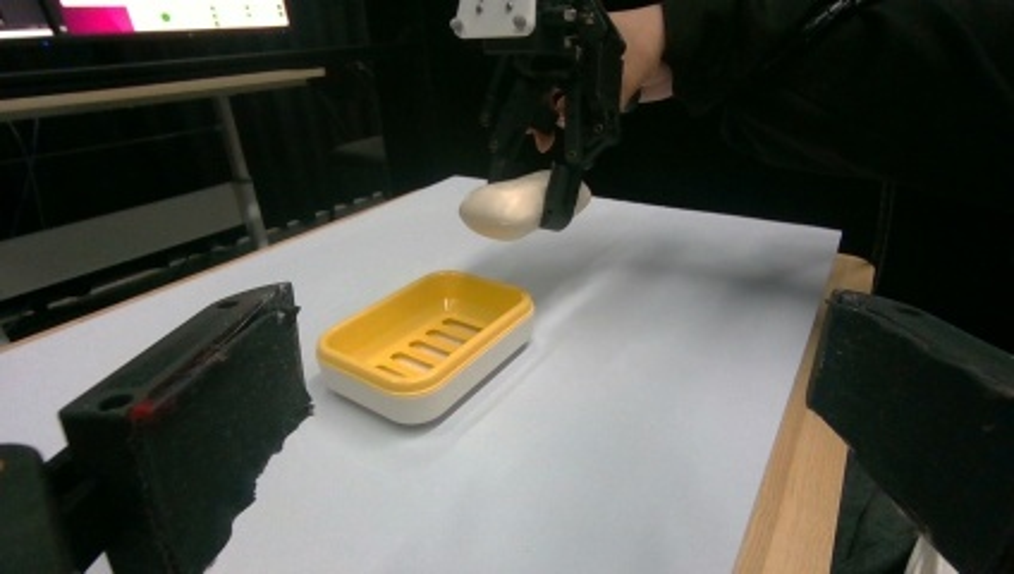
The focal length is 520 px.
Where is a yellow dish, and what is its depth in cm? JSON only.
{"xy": [426, 343], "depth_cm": 36.0}
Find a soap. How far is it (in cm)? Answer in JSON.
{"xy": [510, 209], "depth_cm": 30.8}
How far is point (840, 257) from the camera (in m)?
0.485
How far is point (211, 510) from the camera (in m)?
0.070
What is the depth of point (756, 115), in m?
0.367
